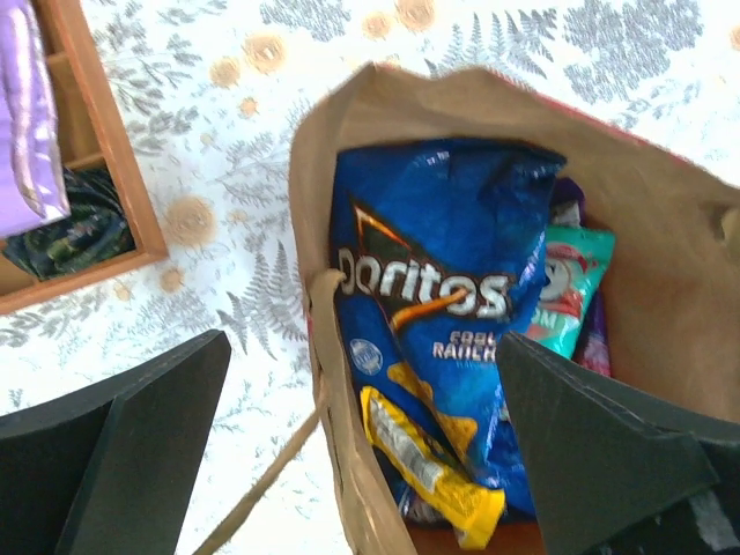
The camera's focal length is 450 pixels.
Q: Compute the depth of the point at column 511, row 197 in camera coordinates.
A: Close to 278 millimeters.
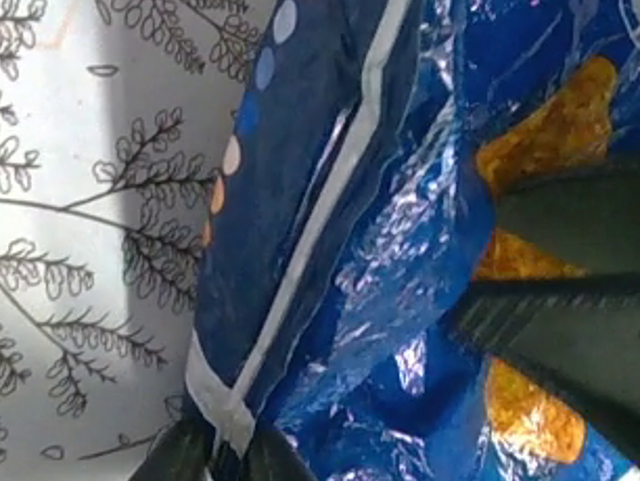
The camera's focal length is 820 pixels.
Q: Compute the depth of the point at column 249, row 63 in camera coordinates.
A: Close to 139 millimeters.
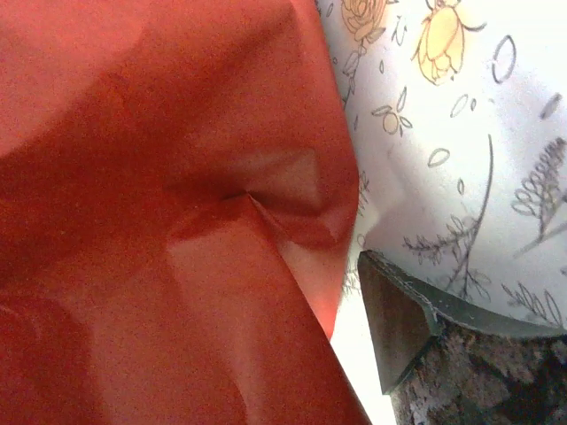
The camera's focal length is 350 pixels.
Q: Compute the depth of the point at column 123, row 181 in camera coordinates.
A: Close to 96 millimeters.
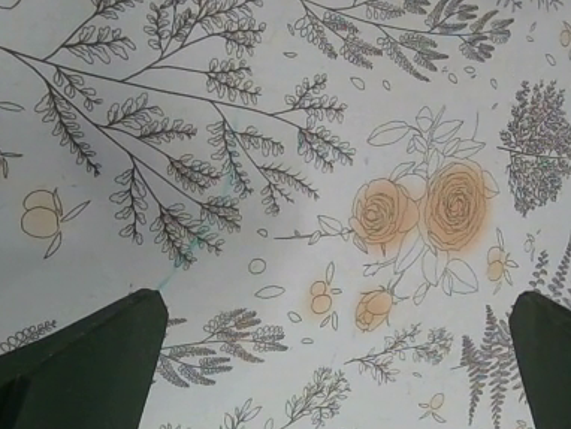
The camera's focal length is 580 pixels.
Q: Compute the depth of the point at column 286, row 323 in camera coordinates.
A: Close to 212 millimeters.
